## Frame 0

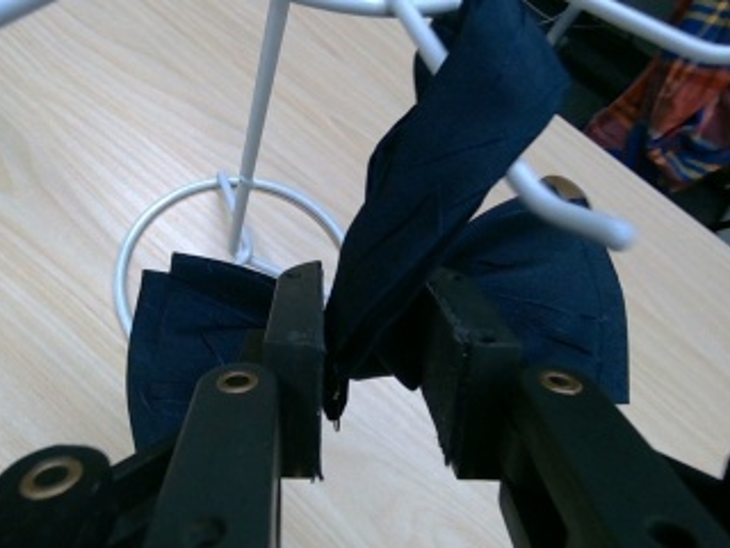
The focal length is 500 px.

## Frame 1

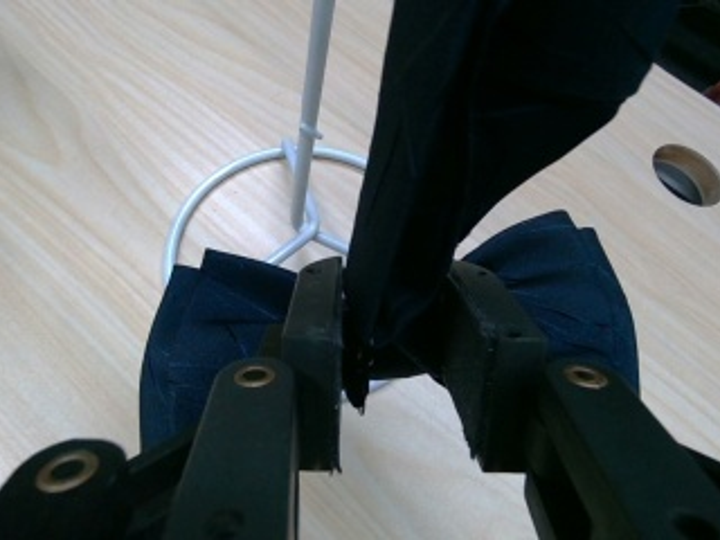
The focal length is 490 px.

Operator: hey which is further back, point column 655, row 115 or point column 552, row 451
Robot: Probably point column 655, row 115.
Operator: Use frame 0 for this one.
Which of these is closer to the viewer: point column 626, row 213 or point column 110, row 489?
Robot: point column 110, row 489
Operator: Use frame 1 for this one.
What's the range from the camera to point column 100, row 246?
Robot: 22.3 cm or so.
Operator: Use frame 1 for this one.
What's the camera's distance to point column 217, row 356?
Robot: Estimated at 11.0 cm.
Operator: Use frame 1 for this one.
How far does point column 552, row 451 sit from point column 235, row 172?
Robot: About 22.0 cm apart.
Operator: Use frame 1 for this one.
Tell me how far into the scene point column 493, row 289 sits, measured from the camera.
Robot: Roughly 8.8 cm from the viewpoint.
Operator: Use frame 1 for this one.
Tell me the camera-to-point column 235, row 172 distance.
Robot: It's 25.4 cm away.
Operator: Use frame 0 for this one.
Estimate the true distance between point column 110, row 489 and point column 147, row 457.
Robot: That's roughly 0.8 cm.
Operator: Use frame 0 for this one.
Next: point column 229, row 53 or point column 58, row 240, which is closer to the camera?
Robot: Point column 58, row 240.
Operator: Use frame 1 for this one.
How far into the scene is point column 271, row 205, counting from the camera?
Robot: The depth is 25.0 cm.
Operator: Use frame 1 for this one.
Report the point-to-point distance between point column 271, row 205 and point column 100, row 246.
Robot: 8.2 cm or so.
